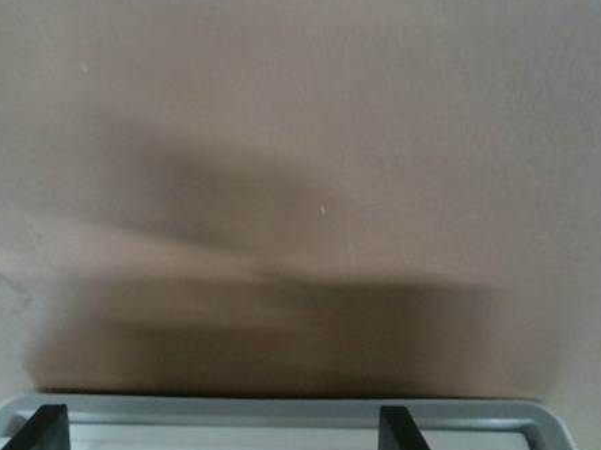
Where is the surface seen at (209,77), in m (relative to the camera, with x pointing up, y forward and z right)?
(0.048, 0.169, -0.030)

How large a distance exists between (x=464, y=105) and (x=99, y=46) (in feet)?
0.387

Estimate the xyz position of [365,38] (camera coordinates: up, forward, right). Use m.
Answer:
(0.056, 0.162, 0.019)

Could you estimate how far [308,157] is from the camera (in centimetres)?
18.6

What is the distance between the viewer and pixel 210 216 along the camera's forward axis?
0.662 ft

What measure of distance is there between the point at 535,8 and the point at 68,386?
268mm

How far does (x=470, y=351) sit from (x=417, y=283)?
50 millimetres

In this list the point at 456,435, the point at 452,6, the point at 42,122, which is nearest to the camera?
the point at 452,6

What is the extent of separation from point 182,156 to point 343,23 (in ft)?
0.233

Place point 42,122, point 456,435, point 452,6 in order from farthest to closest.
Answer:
point 456,435
point 42,122
point 452,6

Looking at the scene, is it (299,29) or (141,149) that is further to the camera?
(141,149)

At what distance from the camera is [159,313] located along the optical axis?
235 mm

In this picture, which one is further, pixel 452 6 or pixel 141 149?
pixel 141 149

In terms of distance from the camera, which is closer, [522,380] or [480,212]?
[480,212]

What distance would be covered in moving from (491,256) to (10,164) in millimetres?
188

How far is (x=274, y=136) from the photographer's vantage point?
0.181 meters

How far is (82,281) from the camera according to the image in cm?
22.4

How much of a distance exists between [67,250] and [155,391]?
98 mm

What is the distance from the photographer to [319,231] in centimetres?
20.5

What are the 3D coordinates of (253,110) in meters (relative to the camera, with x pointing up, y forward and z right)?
(0.038, 0.176, -0.016)

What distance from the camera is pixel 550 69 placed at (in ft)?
0.547

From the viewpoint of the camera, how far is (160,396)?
0.272 metres

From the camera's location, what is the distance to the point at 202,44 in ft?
0.534
